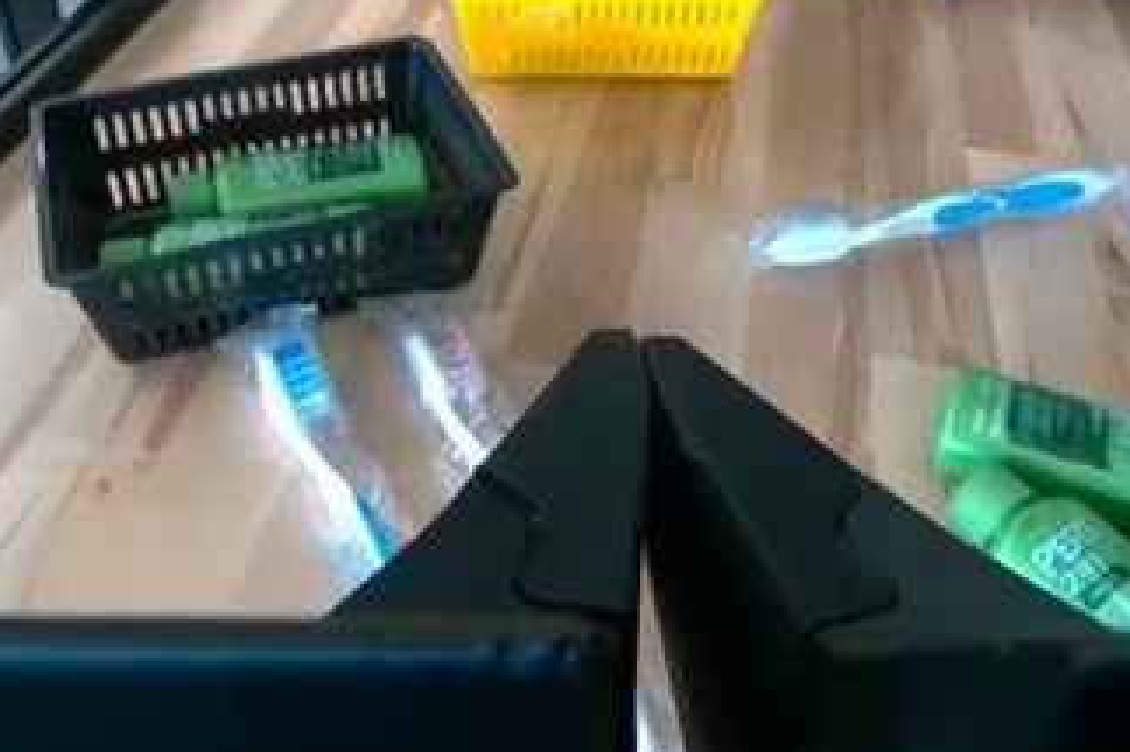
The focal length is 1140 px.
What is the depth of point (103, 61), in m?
0.560
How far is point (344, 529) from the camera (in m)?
0.327
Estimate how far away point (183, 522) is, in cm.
33.9
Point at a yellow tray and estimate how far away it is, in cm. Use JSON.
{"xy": [659, 22], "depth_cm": 52.4}
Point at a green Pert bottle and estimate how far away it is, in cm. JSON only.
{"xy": [264, 183], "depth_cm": 43.4}
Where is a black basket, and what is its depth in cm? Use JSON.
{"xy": [155, 131], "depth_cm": 44.4}
